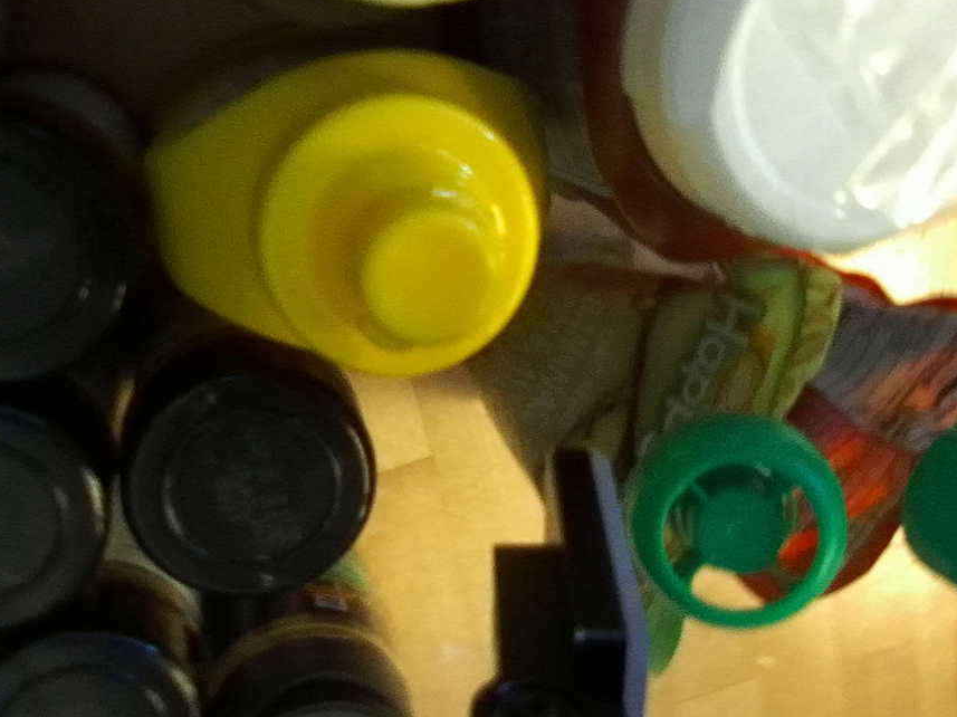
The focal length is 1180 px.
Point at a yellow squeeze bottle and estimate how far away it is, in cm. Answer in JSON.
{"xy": [404, 238], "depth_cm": 14.7}
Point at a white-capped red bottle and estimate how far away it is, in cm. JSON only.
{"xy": [826, 57], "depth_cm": 15.7}
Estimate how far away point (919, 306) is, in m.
0.244
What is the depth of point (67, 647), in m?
0.210
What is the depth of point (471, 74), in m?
0.182
